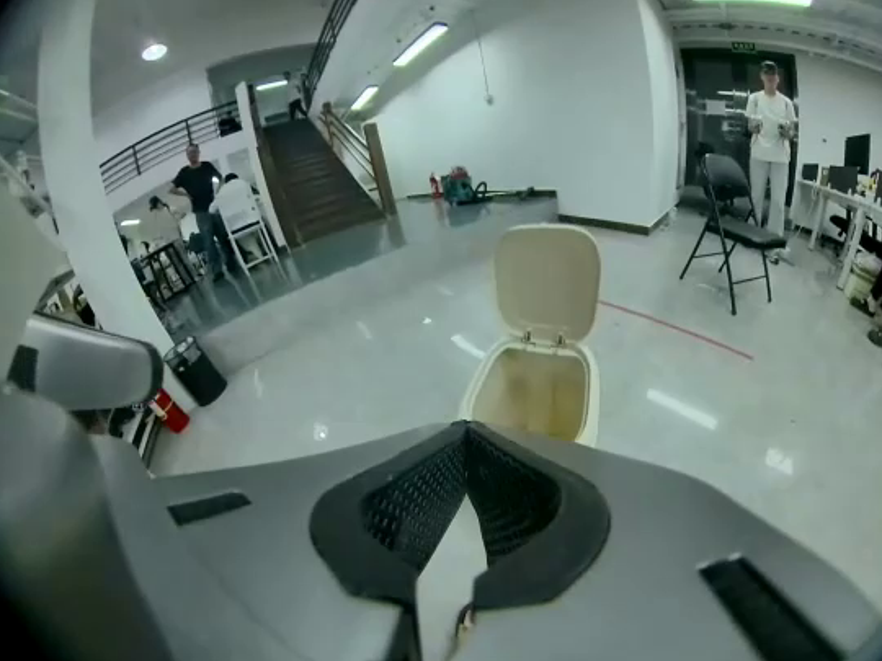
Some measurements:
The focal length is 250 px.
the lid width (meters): 0.18
